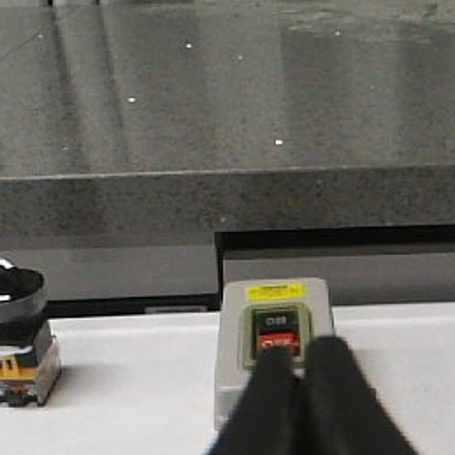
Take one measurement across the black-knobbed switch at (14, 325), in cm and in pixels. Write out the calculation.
Real size ≈ 7.7 cm
Edge pixels: (3, 259), (27, 403)
Size in the image = √((27 - 3)² + (403 - 259)²) = 146 px
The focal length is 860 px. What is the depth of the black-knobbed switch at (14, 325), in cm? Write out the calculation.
Depth = focal length × real size / size in the image = 860 × 7.7 / 146 = 45.4 cm
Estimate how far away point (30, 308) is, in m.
0.444
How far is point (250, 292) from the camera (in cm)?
46.4
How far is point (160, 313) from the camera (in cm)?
55.7
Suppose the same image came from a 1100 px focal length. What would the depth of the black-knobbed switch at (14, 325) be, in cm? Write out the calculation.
Depth = focal length × real size / size in the image = 1100 × 7.7 / 146 = 58.0 cm
